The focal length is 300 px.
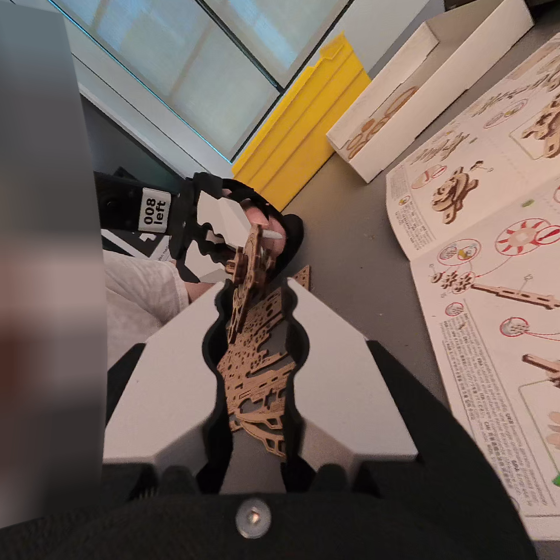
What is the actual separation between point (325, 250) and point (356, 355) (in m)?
0.250

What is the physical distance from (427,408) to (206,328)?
0.066 meters

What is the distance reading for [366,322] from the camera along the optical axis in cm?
21.4

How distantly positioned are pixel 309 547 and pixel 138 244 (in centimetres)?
98.9

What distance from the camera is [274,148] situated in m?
0.505

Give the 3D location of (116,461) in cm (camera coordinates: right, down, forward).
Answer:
(-3.4, 3.8, 5.7)

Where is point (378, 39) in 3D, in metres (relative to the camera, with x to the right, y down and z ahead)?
(0.688, -1.719, 2.453)

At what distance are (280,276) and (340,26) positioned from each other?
2.741m

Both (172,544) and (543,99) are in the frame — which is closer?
(172,544)

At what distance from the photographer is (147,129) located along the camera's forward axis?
257.7 cm

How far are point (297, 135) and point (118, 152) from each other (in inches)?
48.21

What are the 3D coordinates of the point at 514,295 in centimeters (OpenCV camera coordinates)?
(10.7, 0.9, 14.9)

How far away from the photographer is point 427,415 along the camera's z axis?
71mm

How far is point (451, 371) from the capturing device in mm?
146

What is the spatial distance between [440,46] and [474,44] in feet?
0.548

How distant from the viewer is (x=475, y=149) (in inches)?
8.45

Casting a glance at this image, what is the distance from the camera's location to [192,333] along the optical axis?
0.309ft

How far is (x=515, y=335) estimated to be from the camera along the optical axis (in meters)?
0.137

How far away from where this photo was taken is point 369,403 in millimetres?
74
